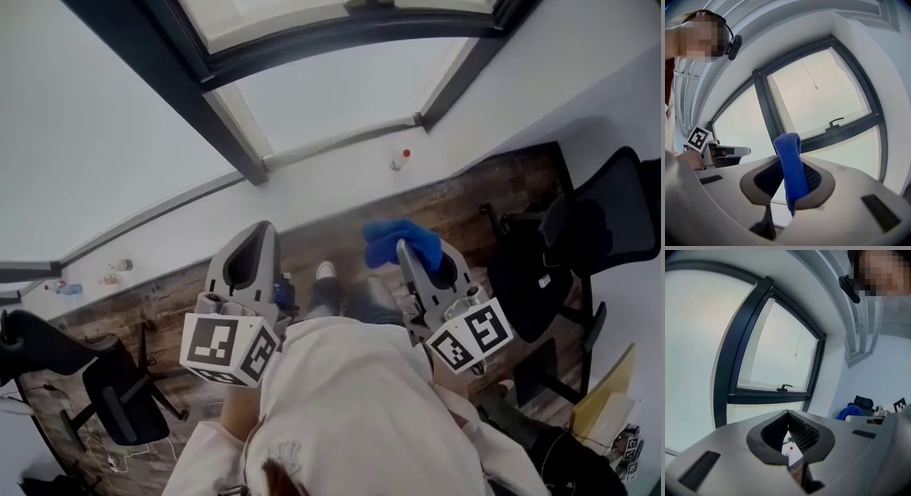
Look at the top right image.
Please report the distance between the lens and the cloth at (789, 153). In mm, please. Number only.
80

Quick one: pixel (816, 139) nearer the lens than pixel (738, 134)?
Yes.

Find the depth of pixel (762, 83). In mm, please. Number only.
641

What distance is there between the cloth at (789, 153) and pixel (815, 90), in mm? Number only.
623

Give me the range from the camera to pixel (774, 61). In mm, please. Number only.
584

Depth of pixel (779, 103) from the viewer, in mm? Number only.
684

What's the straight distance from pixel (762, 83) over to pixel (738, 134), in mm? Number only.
771

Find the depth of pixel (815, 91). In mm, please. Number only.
565

